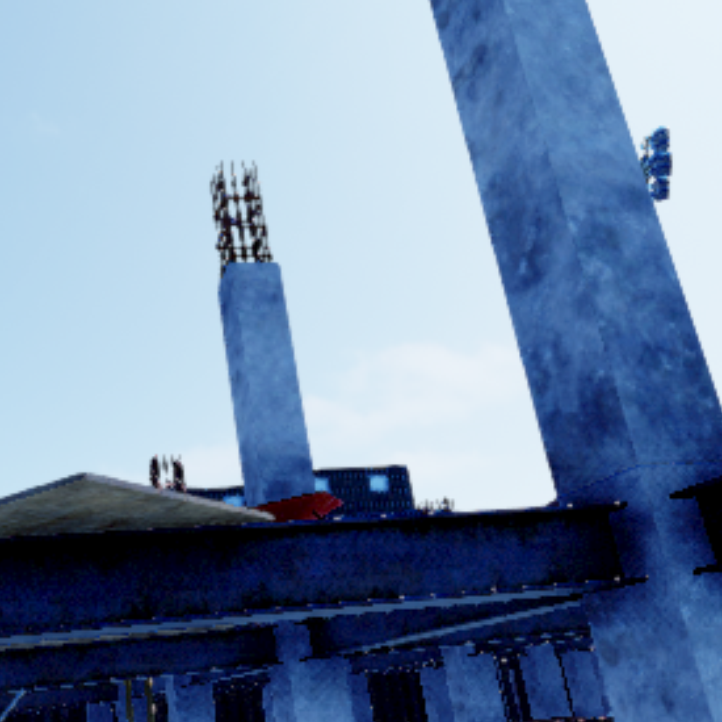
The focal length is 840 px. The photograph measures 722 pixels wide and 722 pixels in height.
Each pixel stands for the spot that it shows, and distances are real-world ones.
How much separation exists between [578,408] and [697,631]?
47.3 inches

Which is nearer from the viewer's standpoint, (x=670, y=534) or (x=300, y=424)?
(x=670, y=534)

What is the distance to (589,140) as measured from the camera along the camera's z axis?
5122mm

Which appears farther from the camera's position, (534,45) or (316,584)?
(534,45)

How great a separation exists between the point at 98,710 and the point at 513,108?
2006 cm

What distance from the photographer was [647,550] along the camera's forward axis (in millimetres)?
4246

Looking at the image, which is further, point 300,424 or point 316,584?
point 300,424

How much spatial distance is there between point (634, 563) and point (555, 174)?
2.07 metres

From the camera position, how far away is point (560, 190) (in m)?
4.87

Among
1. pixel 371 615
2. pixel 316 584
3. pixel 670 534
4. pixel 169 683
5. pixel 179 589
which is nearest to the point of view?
pixel 179 589

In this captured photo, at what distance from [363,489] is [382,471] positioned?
1342 millimetres

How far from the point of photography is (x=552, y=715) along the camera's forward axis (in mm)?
20455

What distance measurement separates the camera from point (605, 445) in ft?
14.8

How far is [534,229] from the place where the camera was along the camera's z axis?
16.5 ft

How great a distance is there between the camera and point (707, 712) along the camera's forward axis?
3.92m

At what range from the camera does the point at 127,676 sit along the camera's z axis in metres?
7.69

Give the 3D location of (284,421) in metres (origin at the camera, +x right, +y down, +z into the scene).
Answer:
(-0.90, 0.70, 9.26)

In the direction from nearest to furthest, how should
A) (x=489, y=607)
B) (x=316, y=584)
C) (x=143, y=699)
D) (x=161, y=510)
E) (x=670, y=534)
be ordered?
(x=161, y=510) < (x=316, y=584) < (x=670, y=534) < (x=489, y=607) < (x=143, y=699)

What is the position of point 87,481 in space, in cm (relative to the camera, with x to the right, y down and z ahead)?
(-86, 38, 250)

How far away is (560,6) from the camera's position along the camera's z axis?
5.51 m

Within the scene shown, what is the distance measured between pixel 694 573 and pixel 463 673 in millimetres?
11167

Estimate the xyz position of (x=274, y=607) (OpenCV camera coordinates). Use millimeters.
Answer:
(-388, 1067, 3528)

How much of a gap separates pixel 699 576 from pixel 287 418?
563 cm
